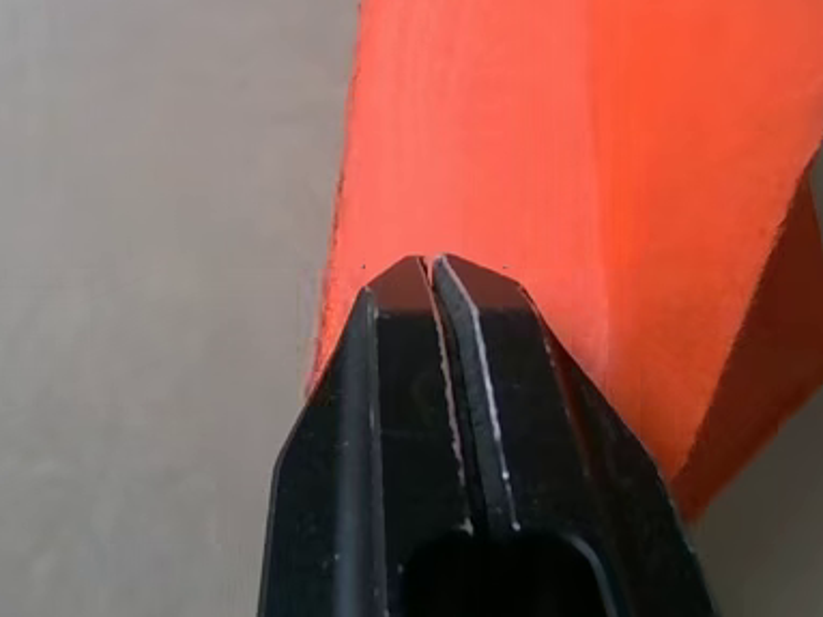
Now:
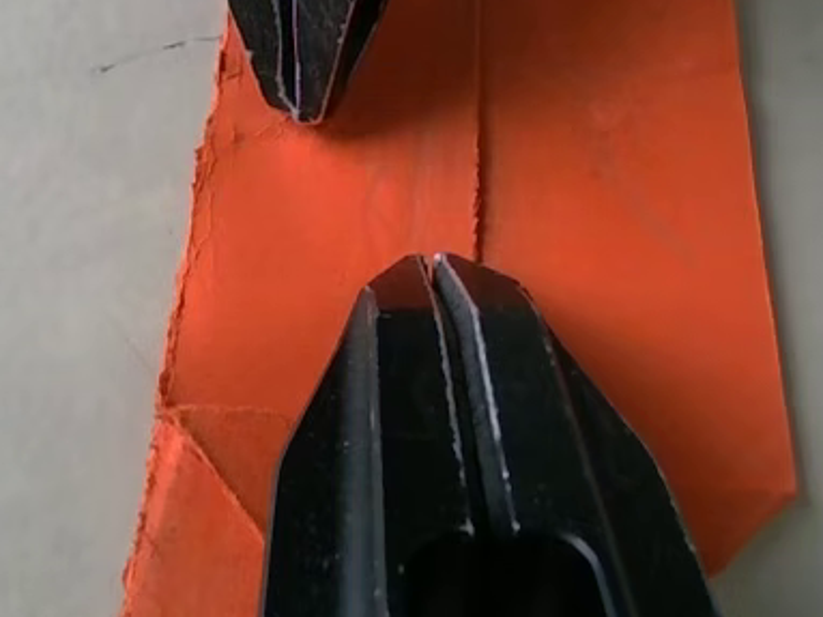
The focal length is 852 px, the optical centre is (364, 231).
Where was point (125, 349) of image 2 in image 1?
[301, 201]
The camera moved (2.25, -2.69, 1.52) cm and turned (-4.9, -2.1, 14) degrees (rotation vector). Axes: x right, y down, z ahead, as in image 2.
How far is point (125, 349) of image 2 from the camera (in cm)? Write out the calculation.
Match in image 1: (301, 201)
Lens distortion: small
Without the rotation = (301, 201) rotated by (4.9, 2.1, -14) degrees = (317, 141)
Shift in y = 141 - 349 = -208 px
Pixels from centre = 141 - 231 = -90 px
Depth = (focal length × move down - pixels from centre × move ahead) / shift = (852 × (-2.69) - (-90) × 1.52) / (-208) = (-2291.88 - (-136.8)) / (-208) = -2155.08 / (-208) = 10.4 cm
